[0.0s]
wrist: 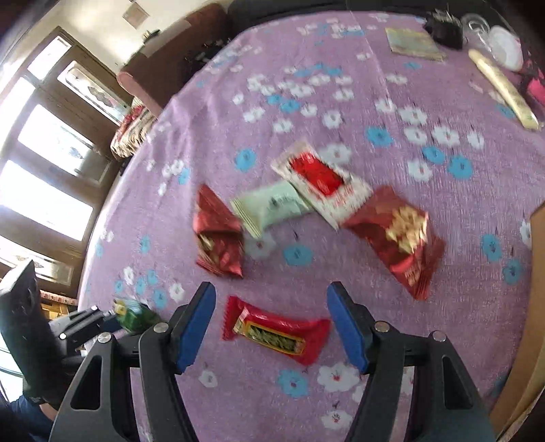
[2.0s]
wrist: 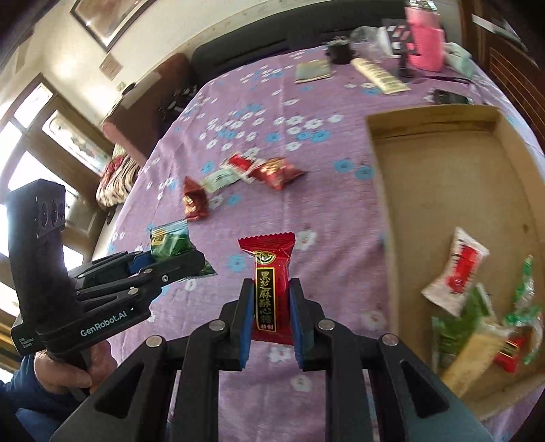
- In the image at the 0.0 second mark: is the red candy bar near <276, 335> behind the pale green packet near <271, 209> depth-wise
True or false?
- false
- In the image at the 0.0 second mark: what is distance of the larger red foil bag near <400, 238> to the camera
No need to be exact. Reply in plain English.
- Roughly 4 inches.
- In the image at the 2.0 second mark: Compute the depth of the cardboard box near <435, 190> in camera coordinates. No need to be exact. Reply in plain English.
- Its depth is about 6 inches.
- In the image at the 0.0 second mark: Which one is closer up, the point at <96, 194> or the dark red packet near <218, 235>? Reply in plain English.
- It looks like the dark red packet near <218, 235> is nearer.
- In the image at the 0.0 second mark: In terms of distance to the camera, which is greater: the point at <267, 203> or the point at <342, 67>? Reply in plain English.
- It would be the point at <342, 67>.
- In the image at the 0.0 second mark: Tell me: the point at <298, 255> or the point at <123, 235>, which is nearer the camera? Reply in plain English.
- Closer: the point at <298, 255>
